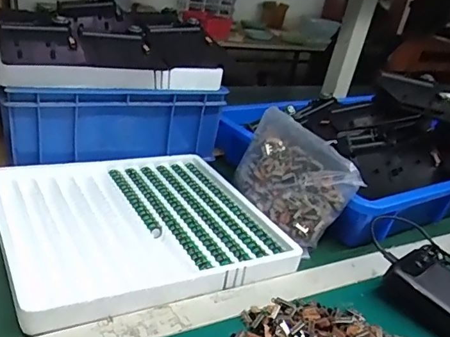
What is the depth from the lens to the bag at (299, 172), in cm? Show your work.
Opposite edges: (250, 142), (339, 215)
Physical size across the line of sight ≈ 15.5 cm
Apparent size = √((339 - 250)² + (215 - 142)²) = 115 px
Focal length ≈ 450 px
Distance from the camera = focal length · physical size / apparent size = 450 · 15.5 / 115 = 60.7 cm
